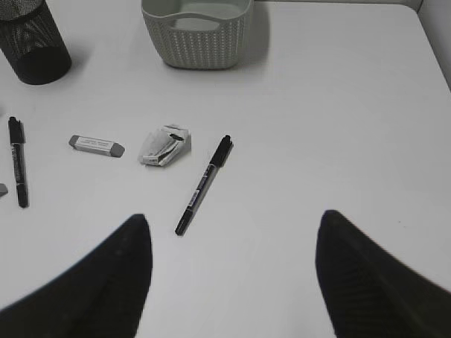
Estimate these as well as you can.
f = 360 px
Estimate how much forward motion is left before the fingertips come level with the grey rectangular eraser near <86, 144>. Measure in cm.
approximately 32.0cm
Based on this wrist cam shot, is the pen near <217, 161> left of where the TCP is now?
yes
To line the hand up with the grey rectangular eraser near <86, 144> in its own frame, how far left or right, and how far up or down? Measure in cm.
left: 17.5cm / down: 8.8cm
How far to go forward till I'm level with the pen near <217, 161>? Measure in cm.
approximately 29.5cm
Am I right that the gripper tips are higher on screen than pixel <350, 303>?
yes
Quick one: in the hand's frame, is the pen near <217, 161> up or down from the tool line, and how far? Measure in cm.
down: 10.2cm
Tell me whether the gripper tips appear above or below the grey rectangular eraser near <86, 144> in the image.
below
